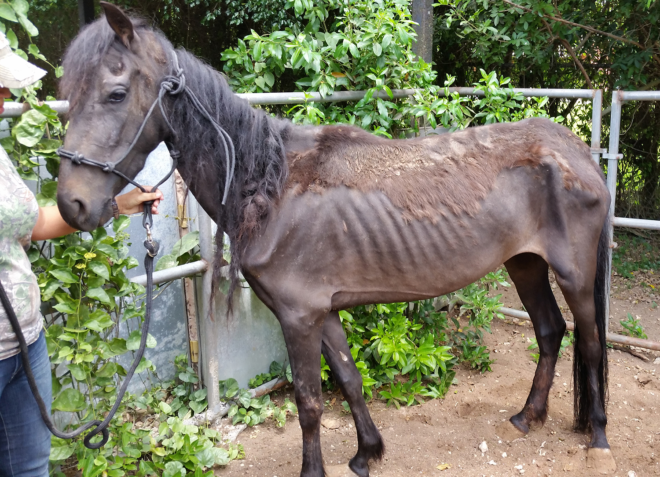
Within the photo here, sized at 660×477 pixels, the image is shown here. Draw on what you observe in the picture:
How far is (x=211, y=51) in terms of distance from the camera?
579 centimetres

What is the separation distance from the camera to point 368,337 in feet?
11.8

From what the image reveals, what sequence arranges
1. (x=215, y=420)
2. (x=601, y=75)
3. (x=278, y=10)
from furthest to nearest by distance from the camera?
(x=601, y=75) > (x=278, y=10) > (x=215, y=420)

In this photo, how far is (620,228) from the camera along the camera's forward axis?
22.1 feet

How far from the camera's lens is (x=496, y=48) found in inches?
219

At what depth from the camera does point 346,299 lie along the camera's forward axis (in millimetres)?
2447

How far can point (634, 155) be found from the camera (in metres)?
6.71

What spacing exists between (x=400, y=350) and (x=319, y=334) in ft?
3.89

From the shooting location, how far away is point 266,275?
88.4 inches

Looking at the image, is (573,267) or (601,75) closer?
(573,267)

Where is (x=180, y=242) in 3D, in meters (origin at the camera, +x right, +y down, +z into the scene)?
(-0.83, 0.02, 2.90)

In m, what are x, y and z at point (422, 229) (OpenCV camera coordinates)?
(0.44, -0.04, 2.47)

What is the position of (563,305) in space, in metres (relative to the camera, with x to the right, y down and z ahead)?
(2.29, 0.66, 5.10)

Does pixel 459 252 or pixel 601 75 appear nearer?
pixel 459 252

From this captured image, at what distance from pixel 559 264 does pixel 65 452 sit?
2.48 metres

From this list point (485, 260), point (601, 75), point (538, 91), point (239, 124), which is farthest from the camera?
point (601, 75)

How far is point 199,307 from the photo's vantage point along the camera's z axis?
3074 mm

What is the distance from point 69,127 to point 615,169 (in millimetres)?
3560

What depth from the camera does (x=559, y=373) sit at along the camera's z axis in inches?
151

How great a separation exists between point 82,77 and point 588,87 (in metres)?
5.96

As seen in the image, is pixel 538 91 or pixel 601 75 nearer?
pixel 538 91

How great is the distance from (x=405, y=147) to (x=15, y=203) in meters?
1.69

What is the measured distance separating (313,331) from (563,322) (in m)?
1.73
